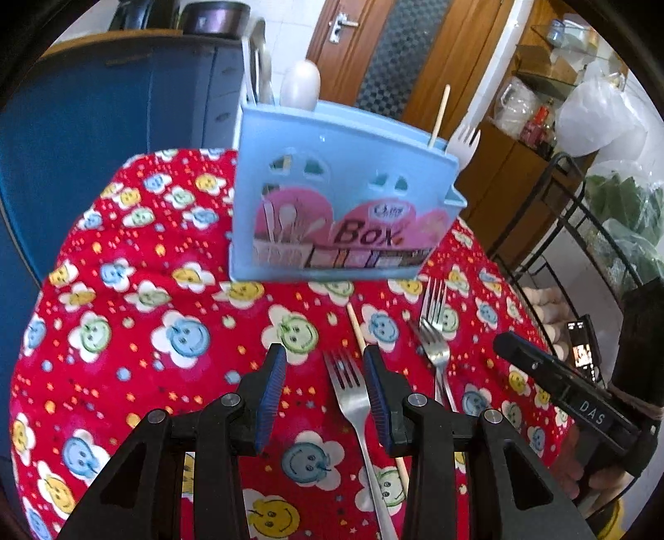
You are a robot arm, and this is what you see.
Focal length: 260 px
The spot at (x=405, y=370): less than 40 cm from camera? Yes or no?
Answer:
yes
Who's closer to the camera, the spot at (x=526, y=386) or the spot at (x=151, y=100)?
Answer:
spot at (x=526, y=386)
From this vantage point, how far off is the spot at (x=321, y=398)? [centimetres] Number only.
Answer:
15
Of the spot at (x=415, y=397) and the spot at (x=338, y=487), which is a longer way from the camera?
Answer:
spot at (x=338, y=487)
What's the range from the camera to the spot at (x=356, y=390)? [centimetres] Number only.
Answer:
16
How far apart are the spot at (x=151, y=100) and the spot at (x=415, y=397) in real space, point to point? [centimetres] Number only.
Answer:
80
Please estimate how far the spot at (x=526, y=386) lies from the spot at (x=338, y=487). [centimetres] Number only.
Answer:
22
